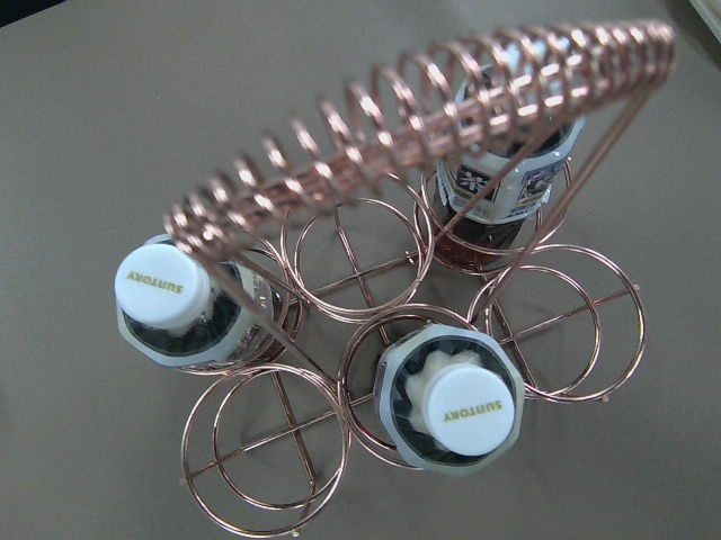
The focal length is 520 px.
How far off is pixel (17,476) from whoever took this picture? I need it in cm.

approx. 38.0 cm

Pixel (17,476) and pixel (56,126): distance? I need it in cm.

approx. 27.8 cm

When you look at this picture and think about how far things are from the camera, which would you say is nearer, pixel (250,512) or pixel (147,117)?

pixel (250,512)

